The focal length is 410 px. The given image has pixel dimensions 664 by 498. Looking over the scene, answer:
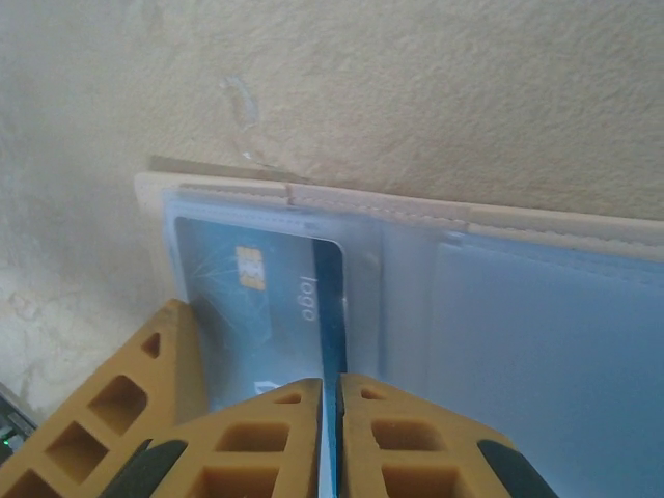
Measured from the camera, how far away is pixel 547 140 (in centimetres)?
6.7

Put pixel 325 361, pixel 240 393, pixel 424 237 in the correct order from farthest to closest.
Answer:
pixel 240 393, pixel 325 361, pixel 424 237

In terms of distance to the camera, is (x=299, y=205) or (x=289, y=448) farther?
(x=299, y=205)

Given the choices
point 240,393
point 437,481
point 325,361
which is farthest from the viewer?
point 240,393

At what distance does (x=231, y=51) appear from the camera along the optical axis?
0.097m

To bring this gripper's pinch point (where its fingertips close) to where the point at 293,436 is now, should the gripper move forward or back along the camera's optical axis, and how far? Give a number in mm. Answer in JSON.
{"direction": "back", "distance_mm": 28}

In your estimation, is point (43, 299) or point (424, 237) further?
point (43, 299)

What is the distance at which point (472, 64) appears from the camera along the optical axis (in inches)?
2.73

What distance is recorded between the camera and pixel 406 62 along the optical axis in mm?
75

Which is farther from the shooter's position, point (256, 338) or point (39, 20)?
point (39, 20)

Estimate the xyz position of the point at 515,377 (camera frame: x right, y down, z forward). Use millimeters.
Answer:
(38, 27, 83)

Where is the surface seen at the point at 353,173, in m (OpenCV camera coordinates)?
(0.005, -0.016, 0.089)

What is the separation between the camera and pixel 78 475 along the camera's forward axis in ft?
0.278

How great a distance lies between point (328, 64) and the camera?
8.4 cm

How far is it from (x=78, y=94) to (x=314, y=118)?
0.327 feet

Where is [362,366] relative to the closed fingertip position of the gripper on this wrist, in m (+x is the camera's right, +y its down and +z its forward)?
(0.008, -0.003, 0.010)

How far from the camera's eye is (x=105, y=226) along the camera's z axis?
0.526 feet

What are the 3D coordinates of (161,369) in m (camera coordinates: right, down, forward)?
(-0.041, 0.030, 0.098)

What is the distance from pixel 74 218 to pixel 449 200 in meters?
0.162

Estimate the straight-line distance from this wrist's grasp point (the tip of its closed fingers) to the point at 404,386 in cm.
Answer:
1.9

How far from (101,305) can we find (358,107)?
0.163m

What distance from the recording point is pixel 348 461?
6.1cm

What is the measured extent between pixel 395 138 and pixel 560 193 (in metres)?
0.031

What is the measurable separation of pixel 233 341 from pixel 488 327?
0.242 ft

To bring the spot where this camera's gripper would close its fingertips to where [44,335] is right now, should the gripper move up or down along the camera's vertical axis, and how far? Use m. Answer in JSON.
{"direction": "down", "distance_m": 0.021}

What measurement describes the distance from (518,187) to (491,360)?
3.7cm

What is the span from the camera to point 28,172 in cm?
18.4
